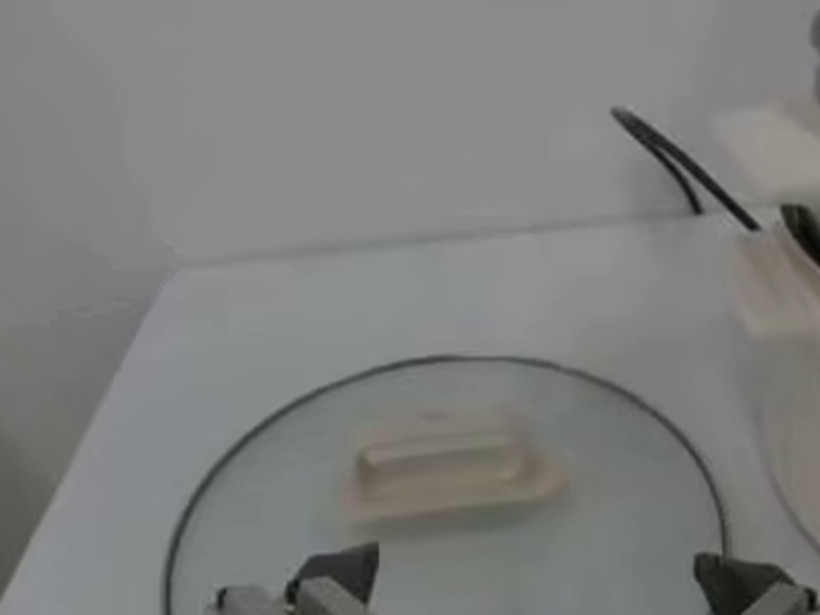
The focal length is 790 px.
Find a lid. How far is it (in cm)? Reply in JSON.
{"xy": [527, 489], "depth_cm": 36.8}
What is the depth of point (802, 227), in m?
0.326
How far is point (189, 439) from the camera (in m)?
0.461
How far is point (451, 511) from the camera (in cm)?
39.7
